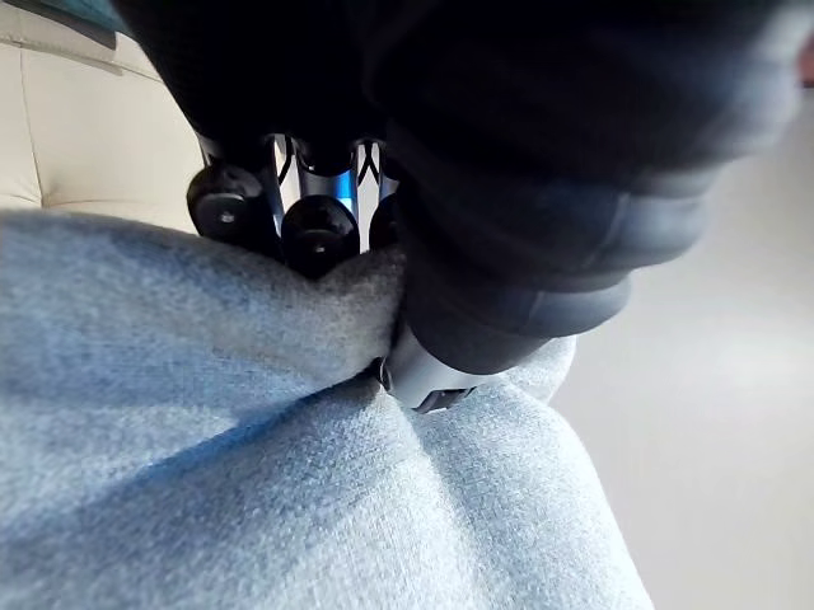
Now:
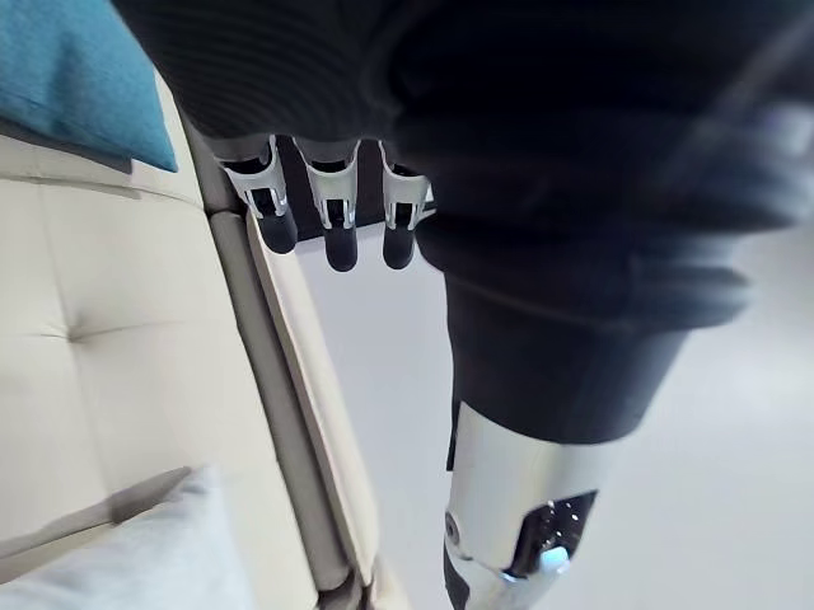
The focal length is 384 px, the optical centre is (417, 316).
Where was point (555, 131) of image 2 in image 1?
on the gripper
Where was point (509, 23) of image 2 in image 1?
on the gripper
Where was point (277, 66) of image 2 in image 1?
on the gripper
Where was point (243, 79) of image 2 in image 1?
on the gripper
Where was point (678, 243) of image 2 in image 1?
on the gripper
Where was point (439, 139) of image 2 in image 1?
on the gripper
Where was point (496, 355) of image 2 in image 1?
on the gripper
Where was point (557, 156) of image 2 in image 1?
on the gripper
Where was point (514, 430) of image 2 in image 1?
on the gripper
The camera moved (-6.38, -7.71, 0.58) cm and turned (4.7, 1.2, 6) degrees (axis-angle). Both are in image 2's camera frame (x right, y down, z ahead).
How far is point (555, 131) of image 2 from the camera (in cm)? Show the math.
Same point in image 1: it moves with the camera, so can't triangulate
Estimated depth ≈ 5.1 cm
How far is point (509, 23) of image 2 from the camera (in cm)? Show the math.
Same point in image 1: it moves with the camera, so can't triangulate
Estimated depth ≈ 4.7 cm
